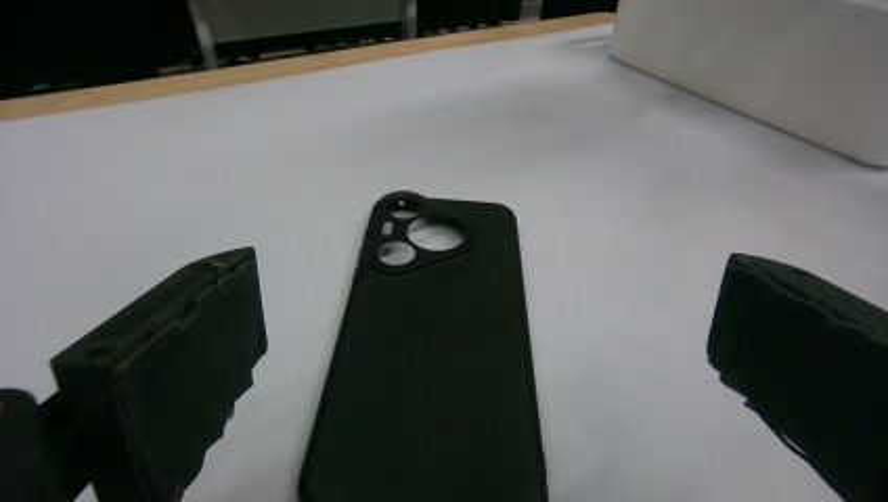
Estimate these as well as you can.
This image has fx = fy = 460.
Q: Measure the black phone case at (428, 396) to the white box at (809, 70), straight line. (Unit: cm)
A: 36.9 centimetres.
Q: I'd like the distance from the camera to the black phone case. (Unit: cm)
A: 16.2 centimetres.
